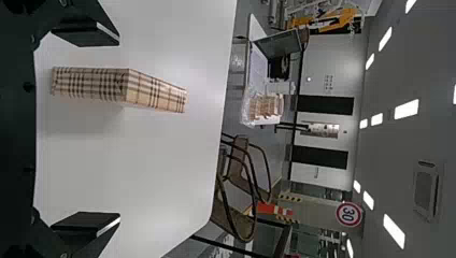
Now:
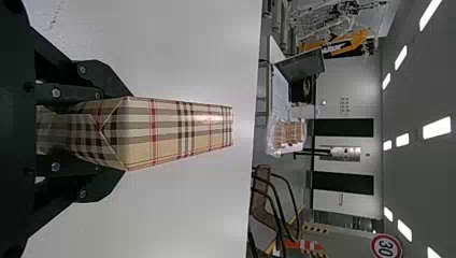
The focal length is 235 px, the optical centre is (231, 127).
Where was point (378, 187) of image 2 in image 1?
[351, 162]
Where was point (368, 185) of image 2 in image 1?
[342, 160]
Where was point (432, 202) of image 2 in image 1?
[394, 176]
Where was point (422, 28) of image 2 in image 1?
[407, 11]
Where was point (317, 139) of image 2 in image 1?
[300, 114]
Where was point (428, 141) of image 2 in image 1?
[398, 121]
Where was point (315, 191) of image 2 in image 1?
[293, 164]
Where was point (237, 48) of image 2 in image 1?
[211, 32]
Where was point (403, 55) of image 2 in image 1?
[388, 36]
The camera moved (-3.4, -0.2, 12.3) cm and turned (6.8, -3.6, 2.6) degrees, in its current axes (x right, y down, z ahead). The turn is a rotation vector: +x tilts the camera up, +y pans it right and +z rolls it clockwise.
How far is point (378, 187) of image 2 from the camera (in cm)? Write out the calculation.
Match in image 1: (351, 162)
Lens distortion: small
With the camera's turn undone = (351, 162) rotated by (-6.8, 3.6, -2.6) degrees = (376, 187)
Disparity in x = 376 - 378 = -2 px, too small to triangulate
Estimated depth: about 916.9 cm
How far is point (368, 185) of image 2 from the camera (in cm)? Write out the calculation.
Match in image 1: (342, 160)
Lens distortion: small
With the camera's turn undone = (342, 160) rotated by (-6.8, 3.6, -2.6) degrees = (366, 185)
Disparity in x = 366 - 368 = -2 px, too small to triangulate
Estimated depth: about 933.7 cm
